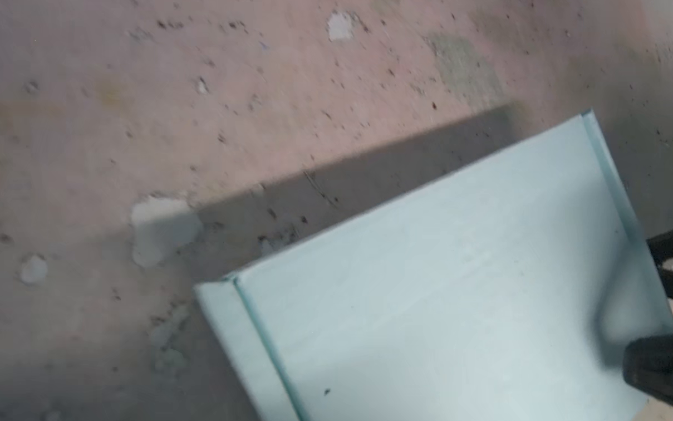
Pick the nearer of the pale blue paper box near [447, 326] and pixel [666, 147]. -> The pale blue paper box near [447, 326].
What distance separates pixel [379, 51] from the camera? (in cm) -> Roughly 17.1 cm from the viewpoint.
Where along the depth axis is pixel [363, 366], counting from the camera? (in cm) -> 8.5 cm, roughly.
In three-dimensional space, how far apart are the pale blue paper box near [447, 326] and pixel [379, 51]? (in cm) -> Around 11.7 cm, point to point.
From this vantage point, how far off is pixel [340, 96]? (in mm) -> That's 159 mm.
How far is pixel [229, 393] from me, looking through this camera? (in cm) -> The depth is 11.5 cm.
